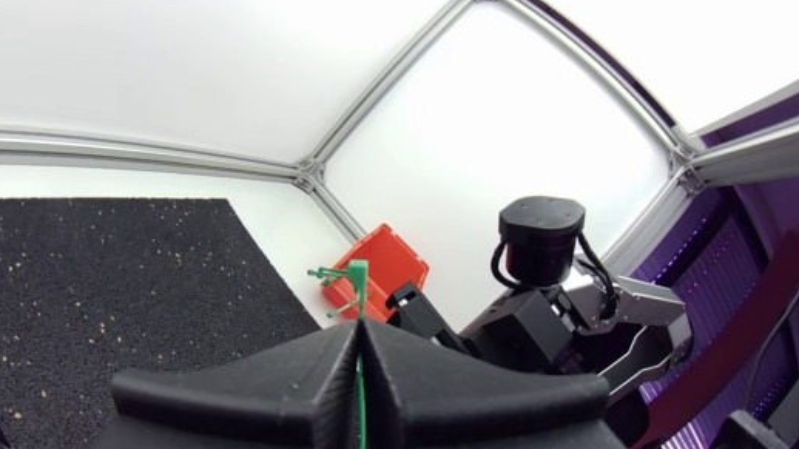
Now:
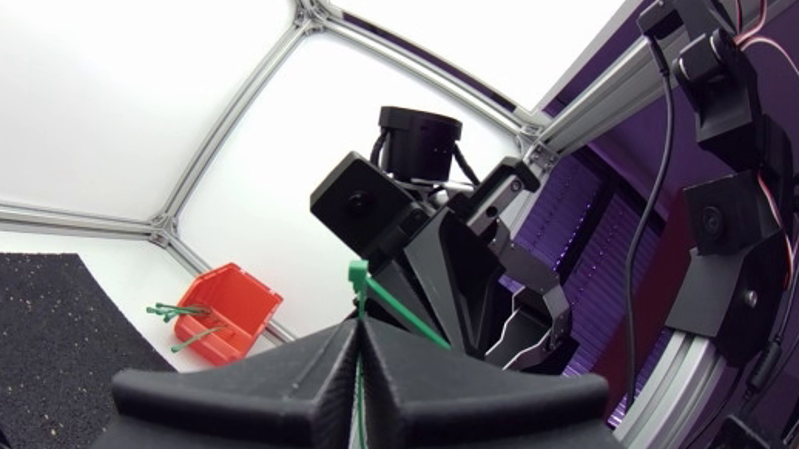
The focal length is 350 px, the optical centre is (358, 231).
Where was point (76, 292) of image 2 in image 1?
[227, 243]
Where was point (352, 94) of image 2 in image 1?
[522, 73]
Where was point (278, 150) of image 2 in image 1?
[441, 115]
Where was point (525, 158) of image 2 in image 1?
[674, 177]
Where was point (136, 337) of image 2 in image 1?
[288, 294]
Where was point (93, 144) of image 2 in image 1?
[251, 88]
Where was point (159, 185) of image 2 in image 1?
[311, 131]
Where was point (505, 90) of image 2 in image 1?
[669, 106]
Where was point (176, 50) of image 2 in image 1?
[348, 1]
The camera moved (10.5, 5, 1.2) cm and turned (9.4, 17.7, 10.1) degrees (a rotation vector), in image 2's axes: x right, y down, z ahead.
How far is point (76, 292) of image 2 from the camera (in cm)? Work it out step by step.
In image 1: (227, 243)
Lens distortion: too large to triangulate
Depth: about 41.6 cm
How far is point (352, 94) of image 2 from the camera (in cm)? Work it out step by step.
In image 1: (522, 73)
Lens distortion: too large to triangulate
Depth: about 85.2 cm
